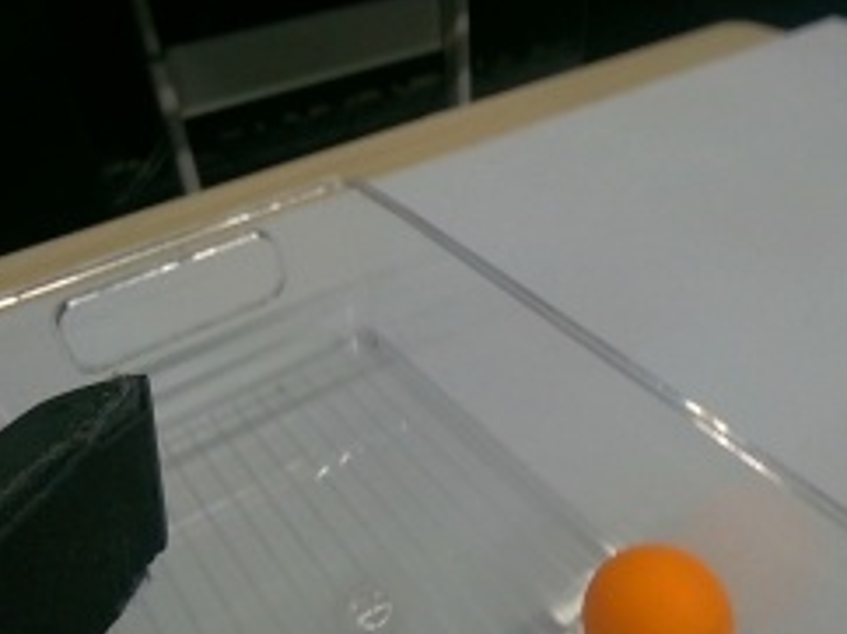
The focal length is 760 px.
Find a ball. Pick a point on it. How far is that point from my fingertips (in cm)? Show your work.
Where the fingertips would meet: at (526, 404), depth ≈ 11.4 cm
Ball: at (659, 621), depth ≈ 19.8 cm
Ahead = object depth − fingertip depth = 19.8 − 11.4 = 8.4 cm
Right of the fingertips ≈ 4.2 cm
Down from the fingertips ≈ 6.3 cm
Distance = √(ahead² + right² + down²) = √(8.4² + 4.2² + 6.3²) = 11.3 cm
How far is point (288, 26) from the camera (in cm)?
175.7
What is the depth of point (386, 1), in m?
1.871
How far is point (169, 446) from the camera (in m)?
0.302
